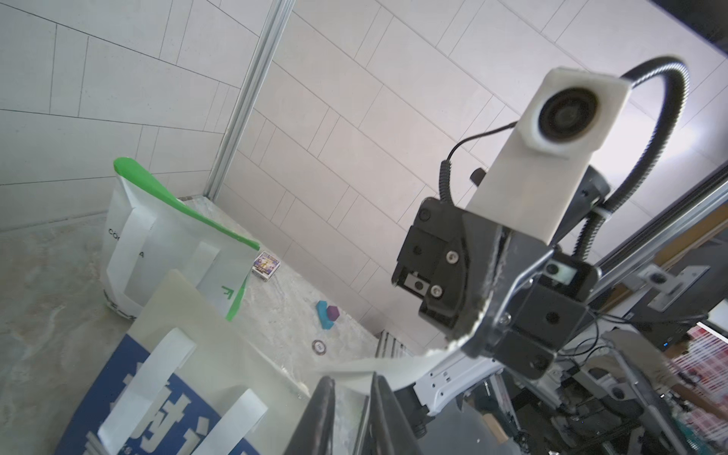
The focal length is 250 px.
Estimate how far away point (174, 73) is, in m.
0.53
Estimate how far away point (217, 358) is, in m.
0.24
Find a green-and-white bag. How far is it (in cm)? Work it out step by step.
Position in the image: (160, 237)
Opposite edges: (103, 234), (255, 257)
Apparent span = √((255 - 103)² + (257 - 234)²) = 154 px
Real span ≈ 20.5 cm
Distance = focal length · real span / apparent span = 250 · 20.5 / 154 = 33.3 cm
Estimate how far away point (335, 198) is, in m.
0.75
